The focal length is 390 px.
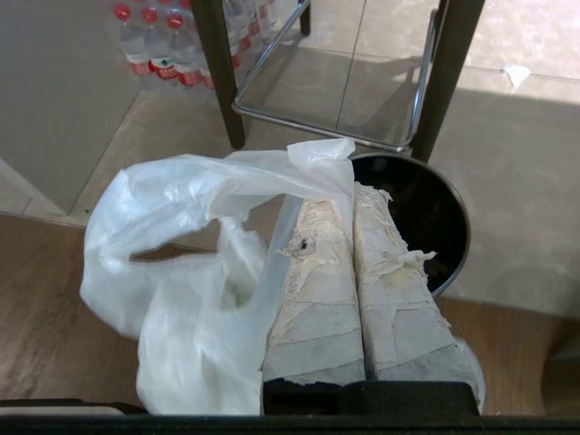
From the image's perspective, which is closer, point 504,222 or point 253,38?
point 504,222

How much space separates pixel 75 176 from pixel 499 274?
2.852 feet

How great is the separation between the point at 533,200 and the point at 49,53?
3.188 ft

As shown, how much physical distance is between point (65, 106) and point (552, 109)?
1.064 metres

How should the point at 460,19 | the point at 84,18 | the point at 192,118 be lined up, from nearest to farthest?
the point at 460,19 → the point at 84,18 → the point at 192,118

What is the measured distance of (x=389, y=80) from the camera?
96.2cm

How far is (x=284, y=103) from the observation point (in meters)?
0.948

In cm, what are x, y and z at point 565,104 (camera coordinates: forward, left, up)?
(89.0, -66.0, 27.0)

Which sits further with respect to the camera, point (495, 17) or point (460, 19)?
point (495, 17)

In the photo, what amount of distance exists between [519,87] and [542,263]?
46.7 cm

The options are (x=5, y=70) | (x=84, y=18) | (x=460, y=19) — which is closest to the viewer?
(x=460, y=19)

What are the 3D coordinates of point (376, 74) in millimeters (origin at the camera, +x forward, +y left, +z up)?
(976, -220, 363)

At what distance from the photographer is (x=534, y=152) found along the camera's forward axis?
2.720ft

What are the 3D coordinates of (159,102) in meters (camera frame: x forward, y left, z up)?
(0.977, 0.318, 0.283)

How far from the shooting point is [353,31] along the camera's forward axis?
3.477 feet

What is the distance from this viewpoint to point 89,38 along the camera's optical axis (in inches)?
31.74

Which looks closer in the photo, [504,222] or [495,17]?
[504,222]

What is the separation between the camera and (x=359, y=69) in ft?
3.240

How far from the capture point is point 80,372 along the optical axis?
68.1 centimetres

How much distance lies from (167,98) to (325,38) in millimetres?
447

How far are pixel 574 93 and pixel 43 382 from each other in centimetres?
127.0

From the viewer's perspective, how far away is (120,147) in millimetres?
916

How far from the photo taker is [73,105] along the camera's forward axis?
797 mm
